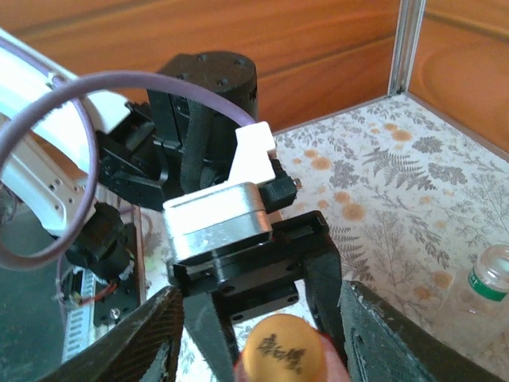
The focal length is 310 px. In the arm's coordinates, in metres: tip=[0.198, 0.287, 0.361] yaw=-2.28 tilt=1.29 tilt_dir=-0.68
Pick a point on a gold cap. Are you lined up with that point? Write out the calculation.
Gold cap: at (283, 350)
Going straight down, the gripper lands at: (271, 331)
Offset right in the picture ≈ 0.004 m
Offset up in the picture ≈ -0.007 m
Picture right, in the arm's axes = (cos(yaw), sin(yaw)) = (cos(-2.28), sin(-2.28)) = (-0.651, -0.759)
Picture up, in the arm's axes = (-sin(yaw), cos(yaw)) = (0.759, -0.651)
Move = offset right × picture right + offset up × picture up = 0.004 × (-0.651, -0.759) + (-0.007) × (0.759, -0.651) = (-0.008, 0.002) m
Target = tip + move = (0.198, 0.287) + (-0.008, 0.002) = (0.190, 0.289) m
Length of the move = √((-0.008)² + 0.002²) = 0.008 m
Lined up (within 0.02 m)? 0.008 < 0.02, so yes
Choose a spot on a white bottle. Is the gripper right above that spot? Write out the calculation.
White bottle: at (471, 320)
Going straight down, the gripper lands at: (271, 331)
Offset right in the picture ≈ 0.200 m
Offset up in the picture ≈ 0.102 m
Picture right, in the arm's axes = (cos(yaw), sin(yaw)) = (cos(-2.28), sin(-2.28)) = (-0.651, -0.759)
Picture up, in the arm's axes = (-sin(yaw), cos(yaw)) = (0.759, -0.651)
Move = offset right × picture right + offset up × picture up = 0.200 × (-0.651, -0.759) + 0.102 × (0.759, -0.651) = (-0.053, -0.218) m
Target = tip + move = (0.198, 0.287) + (-0.053, -0.218) = (0.145, 0.069) m
Length of the move = √((-0.053)² + (-0.218)²) = 0.224 m
Lined up (within 0.02 m)? 0.224 ≥ 0.02, so no
